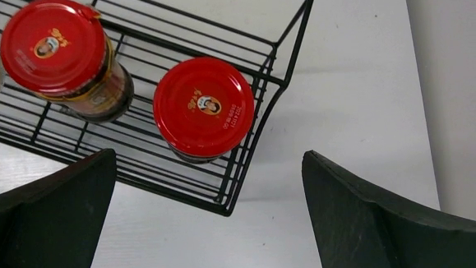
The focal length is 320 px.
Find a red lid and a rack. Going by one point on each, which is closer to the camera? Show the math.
Red lid: pixel (53, 40), depth: about 20.6 cm
Rack: pixel (16, 118), depth: about 46.1 cm
Depths: 20.6 < 46.1
Answer: red lid
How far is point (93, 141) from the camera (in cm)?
46.4
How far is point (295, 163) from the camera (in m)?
0.486
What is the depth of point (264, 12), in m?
0.521
